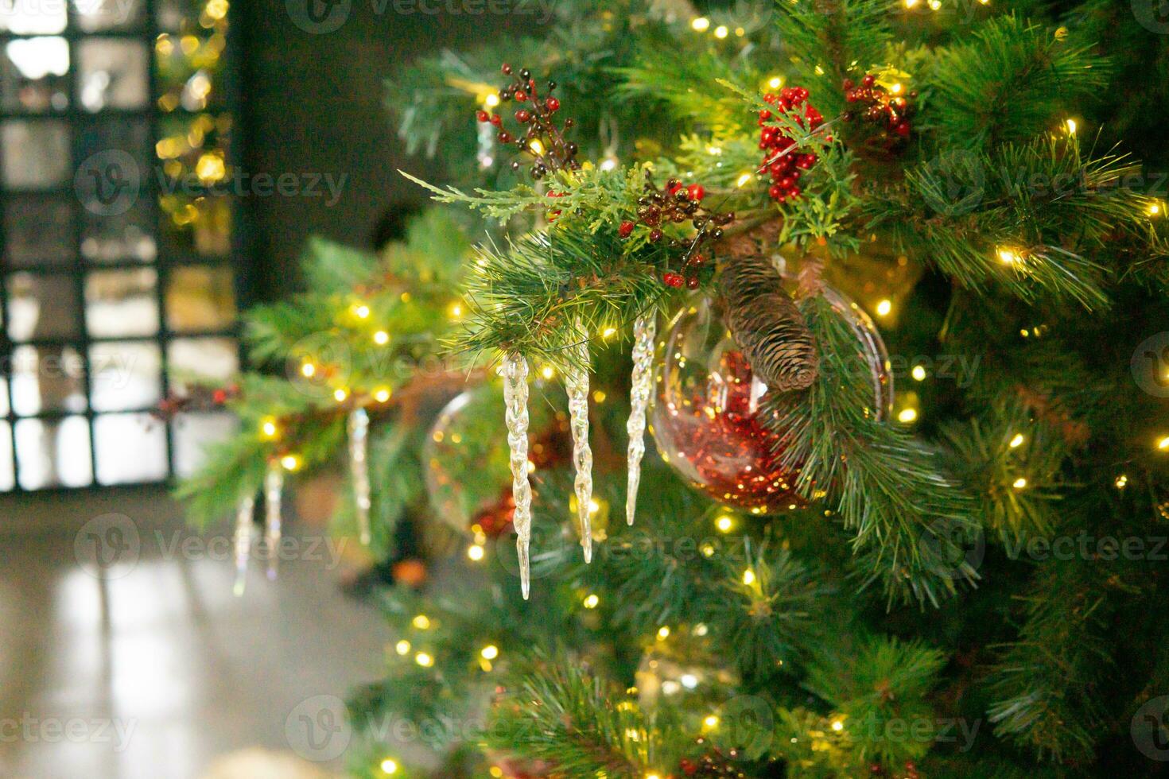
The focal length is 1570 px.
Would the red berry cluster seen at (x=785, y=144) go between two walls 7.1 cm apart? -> Yep.
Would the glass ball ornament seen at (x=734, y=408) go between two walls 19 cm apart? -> Yep.
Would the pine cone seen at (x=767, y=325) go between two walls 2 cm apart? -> Nope.
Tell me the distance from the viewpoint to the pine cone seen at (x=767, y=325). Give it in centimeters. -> It's roughly 78.6 cm from the lens.
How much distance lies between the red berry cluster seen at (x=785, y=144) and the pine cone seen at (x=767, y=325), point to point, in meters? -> They're about 0.113 m apart.
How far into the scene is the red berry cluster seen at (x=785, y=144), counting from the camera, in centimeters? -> The red berry cluster seen at (x=785, y=144) sits about 83.7 cm away.
